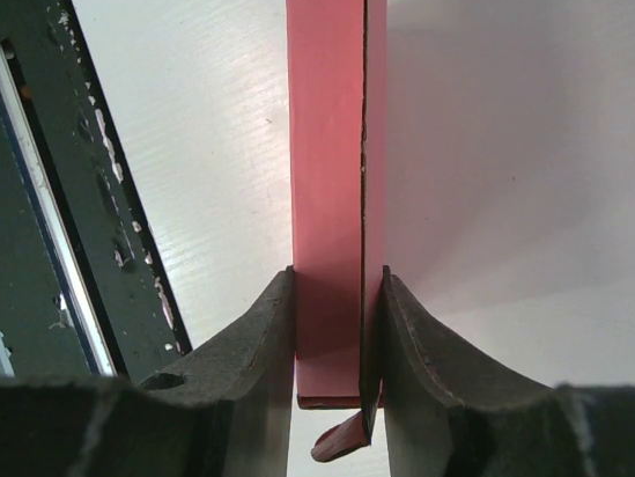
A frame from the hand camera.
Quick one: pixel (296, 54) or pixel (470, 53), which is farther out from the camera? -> Pixel (470, 53) is more distant.
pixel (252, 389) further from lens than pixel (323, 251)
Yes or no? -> No.
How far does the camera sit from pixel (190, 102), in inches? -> Close to 9.5 inches.
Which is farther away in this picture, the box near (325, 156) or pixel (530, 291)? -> Pixel (530, 291) is more distant.
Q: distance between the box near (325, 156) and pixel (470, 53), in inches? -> Looks like 3.9 inches.
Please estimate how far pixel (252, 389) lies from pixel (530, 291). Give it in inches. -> Somewhere around 6.3 inches.
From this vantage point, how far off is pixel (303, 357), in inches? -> 5.6 inches, roughly.
